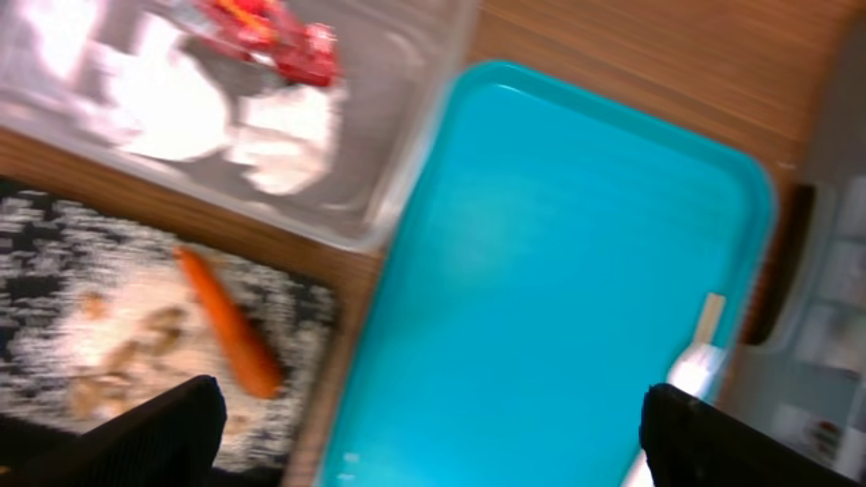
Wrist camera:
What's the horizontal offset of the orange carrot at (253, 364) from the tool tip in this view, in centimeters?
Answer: Left by 13.3 centimeters
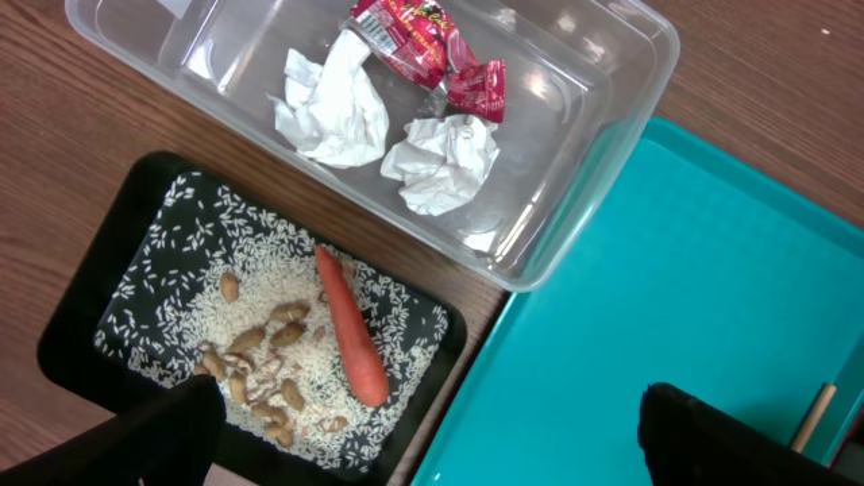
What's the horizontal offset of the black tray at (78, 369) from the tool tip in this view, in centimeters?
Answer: Left by 28.1 centimeters
